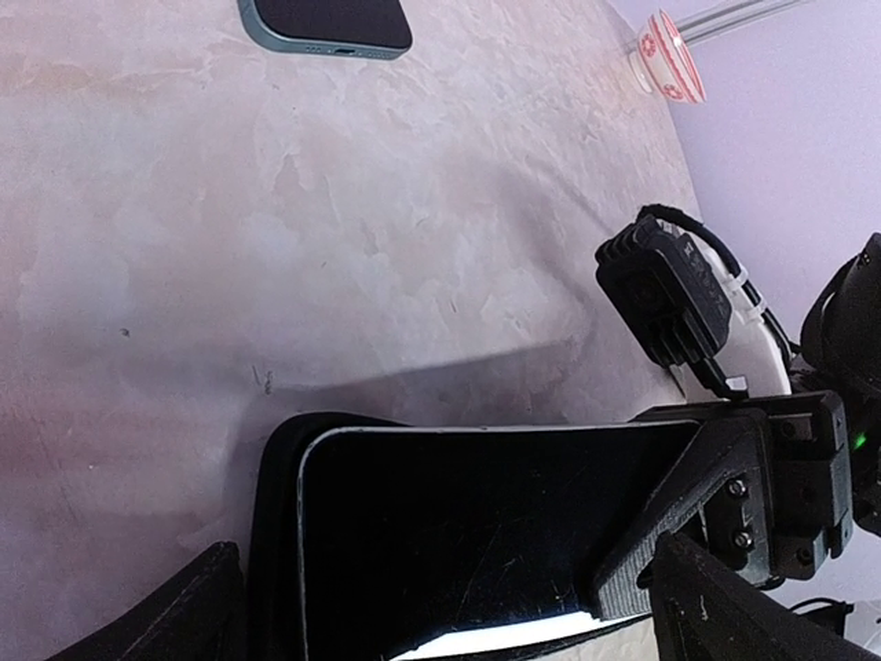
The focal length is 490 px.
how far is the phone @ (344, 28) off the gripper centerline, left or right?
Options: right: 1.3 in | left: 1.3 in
left: 1.3 in

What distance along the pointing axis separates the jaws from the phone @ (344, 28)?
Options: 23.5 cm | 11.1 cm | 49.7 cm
11.1 cm

